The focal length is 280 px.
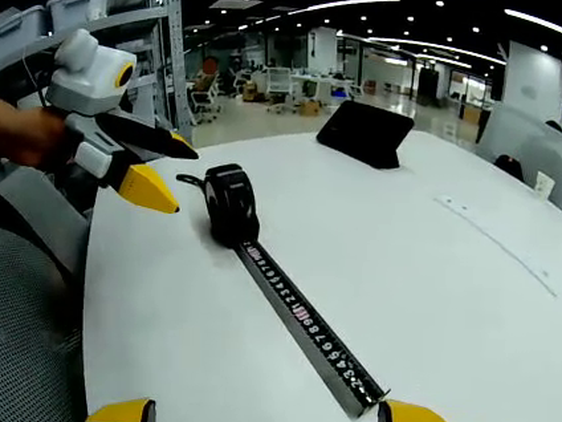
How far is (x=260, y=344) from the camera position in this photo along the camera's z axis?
216 mm

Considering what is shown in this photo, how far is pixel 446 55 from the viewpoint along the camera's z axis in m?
4.493

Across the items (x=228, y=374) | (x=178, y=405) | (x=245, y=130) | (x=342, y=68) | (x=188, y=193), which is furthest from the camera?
(x=342, y=68)

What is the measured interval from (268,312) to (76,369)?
203 mm

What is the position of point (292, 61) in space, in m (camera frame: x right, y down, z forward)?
(0.268, -3.248, 5.460)

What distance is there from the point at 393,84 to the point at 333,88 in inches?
64.73

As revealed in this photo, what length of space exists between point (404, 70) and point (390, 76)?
0.367 metres

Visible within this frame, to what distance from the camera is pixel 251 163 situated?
555 mm

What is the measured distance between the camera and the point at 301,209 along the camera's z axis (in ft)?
1.327

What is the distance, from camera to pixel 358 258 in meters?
0.316

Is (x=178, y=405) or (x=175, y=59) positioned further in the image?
(x=175, y=59)

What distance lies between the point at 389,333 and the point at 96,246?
1.254 feet

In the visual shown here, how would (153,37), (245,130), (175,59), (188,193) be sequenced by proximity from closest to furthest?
(188,193)
(175,59)
(153,37)
(245,130)

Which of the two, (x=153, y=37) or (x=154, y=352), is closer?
(x=154, y=352)

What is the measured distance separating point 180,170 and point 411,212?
1.442ft

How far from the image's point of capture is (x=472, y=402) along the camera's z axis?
0.513 ft

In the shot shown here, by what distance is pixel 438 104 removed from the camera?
4.875 meters

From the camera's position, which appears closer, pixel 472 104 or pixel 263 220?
pixel 263 220

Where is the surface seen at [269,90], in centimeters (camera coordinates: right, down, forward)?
(-16.4, -200.3, 436.1)

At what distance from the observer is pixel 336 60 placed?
533.3cm

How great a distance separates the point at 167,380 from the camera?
179mm

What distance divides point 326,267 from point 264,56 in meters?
6.113

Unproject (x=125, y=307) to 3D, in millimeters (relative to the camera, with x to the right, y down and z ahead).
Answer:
(-160, 93, 243)
